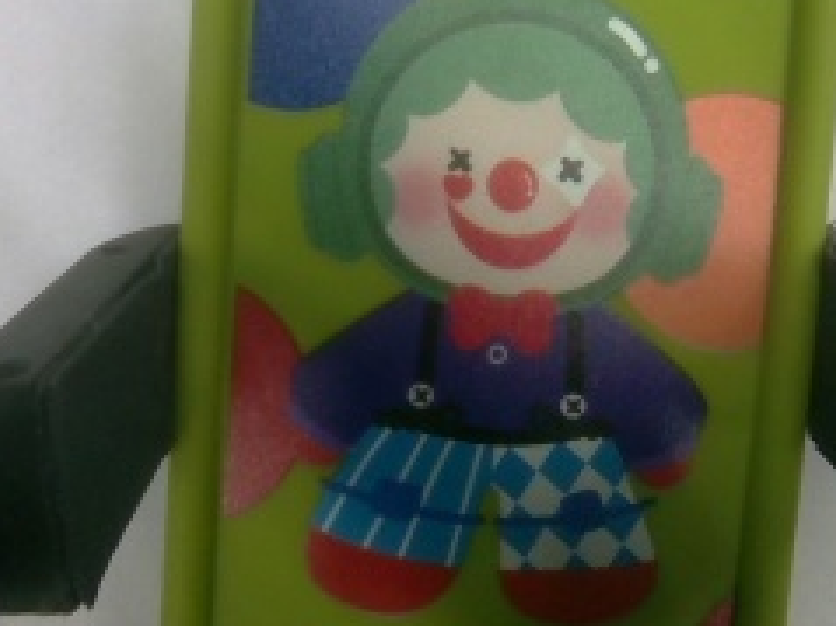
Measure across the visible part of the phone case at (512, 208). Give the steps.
Actual size ≈ 6.7 cm
Opposite edges: (188, 193), (824, 224)
Apparent size = √((824 − 188)² + (224 − 193)²) = 637 px
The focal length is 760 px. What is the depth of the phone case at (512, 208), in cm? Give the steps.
Distance = focal length × actual size ÷ apparent size = 760 × 6.7 ÷ 637 = 8.0 cm
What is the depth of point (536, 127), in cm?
7.9
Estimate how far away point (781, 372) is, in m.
0.08
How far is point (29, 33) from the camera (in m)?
0.10
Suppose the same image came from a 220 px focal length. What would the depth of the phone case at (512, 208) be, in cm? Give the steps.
Distance = focal length × actual size ÷ apparent size = 220 × 6.7 ÷ 637 = 2.3 cm
